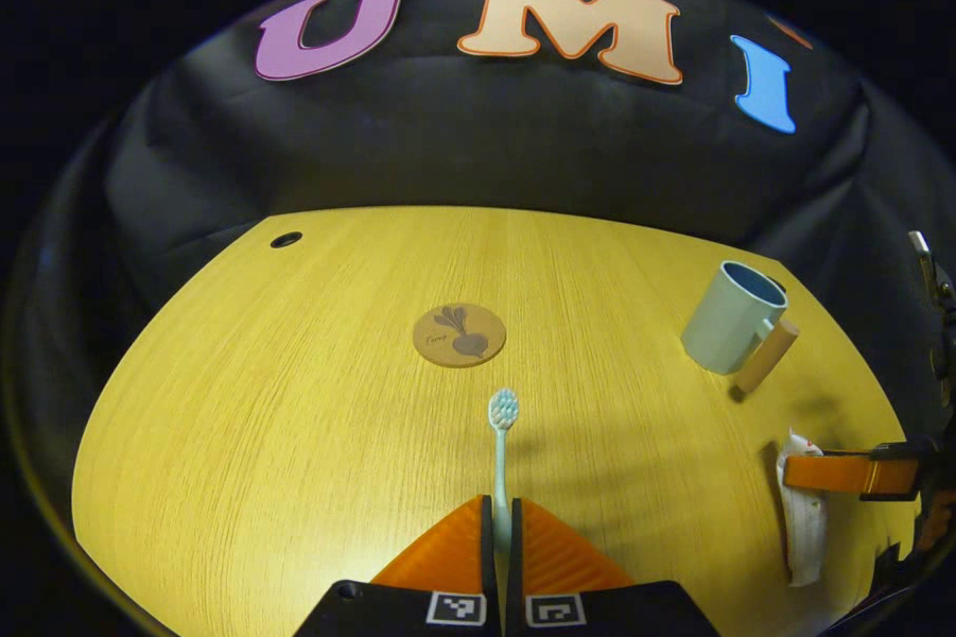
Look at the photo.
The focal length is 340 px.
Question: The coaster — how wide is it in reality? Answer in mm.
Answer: 80 millimeters

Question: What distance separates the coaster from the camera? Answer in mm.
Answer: 290 millimeters

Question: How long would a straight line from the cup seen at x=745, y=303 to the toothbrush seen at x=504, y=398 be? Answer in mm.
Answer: 213 millimeters

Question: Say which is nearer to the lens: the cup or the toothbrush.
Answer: the toothbrush

